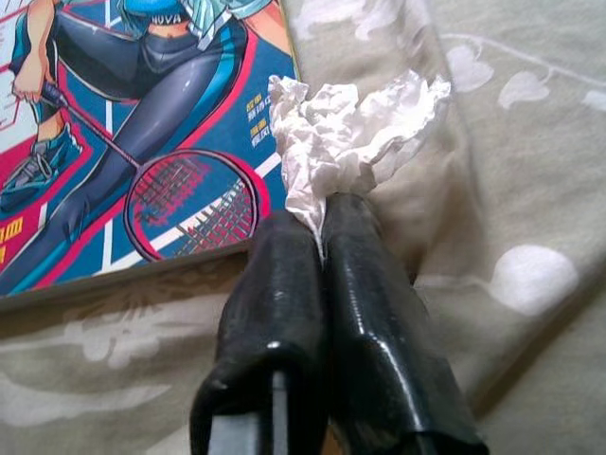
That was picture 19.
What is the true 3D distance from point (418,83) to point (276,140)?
I get 5.2 centimeters.
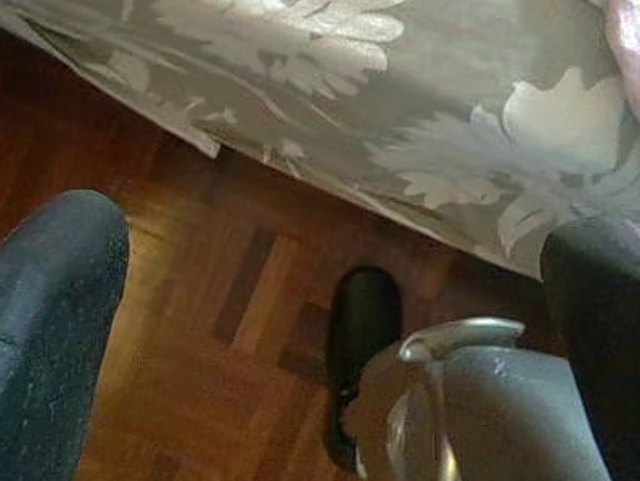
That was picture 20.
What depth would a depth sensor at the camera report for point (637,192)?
Around 28.6 centimeters.
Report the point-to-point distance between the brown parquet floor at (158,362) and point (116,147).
I get 22.7 centimeters.
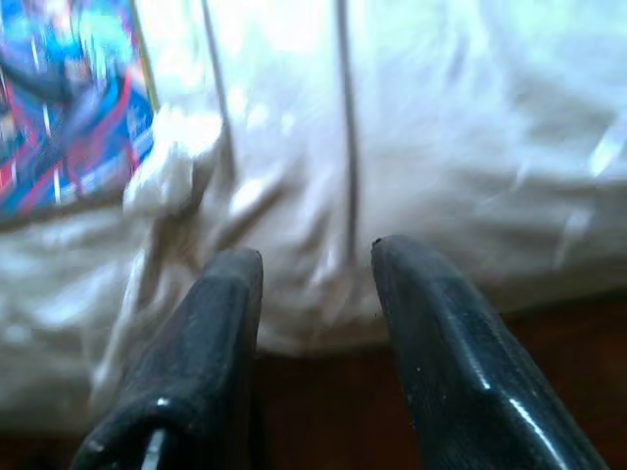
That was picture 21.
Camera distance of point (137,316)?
Close to 27.4 centimeters.
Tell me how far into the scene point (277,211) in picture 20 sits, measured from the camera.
Estimated at 66.6 centimeters.
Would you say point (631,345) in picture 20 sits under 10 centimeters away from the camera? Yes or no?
yes
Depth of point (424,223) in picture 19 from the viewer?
It's 10.6 centimeters away.
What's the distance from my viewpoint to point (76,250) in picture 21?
Approximately 26.9 centimeters.
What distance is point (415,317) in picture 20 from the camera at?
67.6 centimeters.
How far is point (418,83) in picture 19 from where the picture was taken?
Looks like 12.8 centimeters.
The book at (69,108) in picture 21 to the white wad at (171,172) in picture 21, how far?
Best guess: 9.6 centimeters.
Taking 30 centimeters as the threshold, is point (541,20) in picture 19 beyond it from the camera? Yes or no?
no
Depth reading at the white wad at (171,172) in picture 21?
About 25.9 centimeters.
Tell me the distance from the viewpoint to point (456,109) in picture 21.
The depth is 30.2 centimeters.
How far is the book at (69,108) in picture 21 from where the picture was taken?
Looks like 27.8 centimeters.
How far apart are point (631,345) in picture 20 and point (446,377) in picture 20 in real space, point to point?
Straight line: 24.0 centimeters.
